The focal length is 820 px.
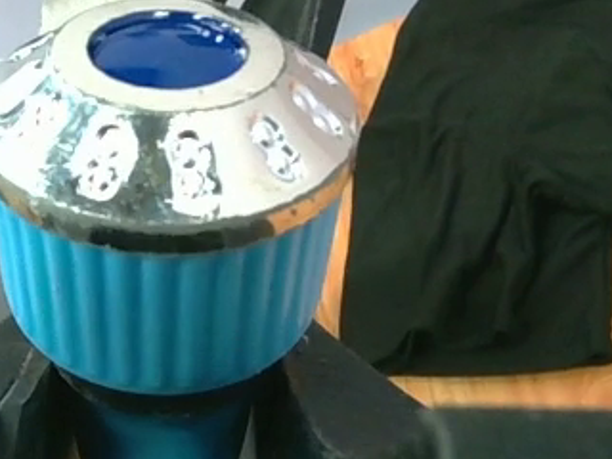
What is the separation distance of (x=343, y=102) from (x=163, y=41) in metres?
0.018

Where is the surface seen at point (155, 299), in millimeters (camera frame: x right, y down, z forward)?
(-13, 6, 70)

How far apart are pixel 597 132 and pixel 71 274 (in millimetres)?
504

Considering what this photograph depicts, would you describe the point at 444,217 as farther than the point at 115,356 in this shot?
Yes

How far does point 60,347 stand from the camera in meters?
0.077

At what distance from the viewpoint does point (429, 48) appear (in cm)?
64.9

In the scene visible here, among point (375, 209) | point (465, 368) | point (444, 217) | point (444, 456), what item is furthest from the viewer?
point (375, 209)

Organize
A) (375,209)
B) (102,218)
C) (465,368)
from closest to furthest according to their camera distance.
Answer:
1. (102,218)
2. (465,368)
3. (375,209)

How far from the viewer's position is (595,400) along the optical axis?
1.455 ft

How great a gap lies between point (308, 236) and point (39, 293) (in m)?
0.025

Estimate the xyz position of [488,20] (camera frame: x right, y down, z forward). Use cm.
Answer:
(13.8, -16.1, 64.0)

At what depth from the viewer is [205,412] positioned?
0.086 meters

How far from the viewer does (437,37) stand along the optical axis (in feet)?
2.147

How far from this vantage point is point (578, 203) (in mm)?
503

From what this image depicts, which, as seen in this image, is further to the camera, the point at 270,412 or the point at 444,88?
the point at 444,88

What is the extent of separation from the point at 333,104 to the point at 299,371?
31 mm

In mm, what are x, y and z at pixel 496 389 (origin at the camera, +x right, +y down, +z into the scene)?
(101, 85, 468)

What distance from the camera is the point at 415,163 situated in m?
0.582

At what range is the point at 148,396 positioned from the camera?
3.24 inches

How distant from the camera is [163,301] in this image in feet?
0.230

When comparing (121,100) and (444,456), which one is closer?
(444,456)

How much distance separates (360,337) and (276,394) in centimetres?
42.7
